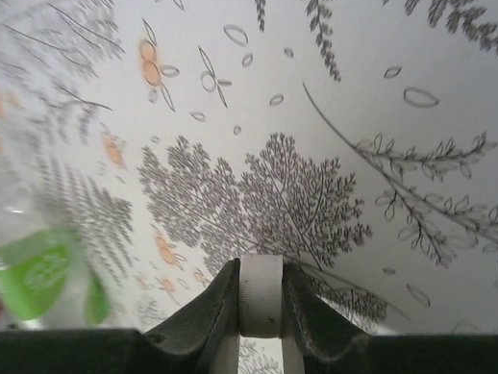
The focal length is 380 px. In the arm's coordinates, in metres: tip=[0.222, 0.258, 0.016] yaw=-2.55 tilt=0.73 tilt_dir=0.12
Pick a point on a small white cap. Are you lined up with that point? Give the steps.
Small white cap: pixel (261, 292)
Spot straight below the gripper: (271, 263)
Offset right in the picture ~ 0.013 m, ignoring height (the point only appears left of the landing spot because of the viewpoint)
Offset up in the picture ~ 0.006 m, ignoring height (the point only appears below the landing spot because of the viewpoint)
Picture right, in the arm's axes = (cos(yaw), sin(yaw)) = (cos(-2.55), sin(-2.55)) = (-0.830, -0.558)
Picture up, in the arm's axes = (-sin(yaw), cos(yaw)) = (0.558, -0.830)
Move = offset right * picture right + offset up * picture up = 0.013 * (-0.830, -0.558) + 0.006 * (0.558, -0.830) = (-0.007, -0.012) m
New position = tip + move = (0.222, 0.258) + (-0.007, -0.012) = (0.215, 0.246) m
Distance to move = sqrt((-0.007)**2 + (-0.012)**2) = 0.014 m
Lined up (within 0.02 m)? 0.014 < 0.02, so yes
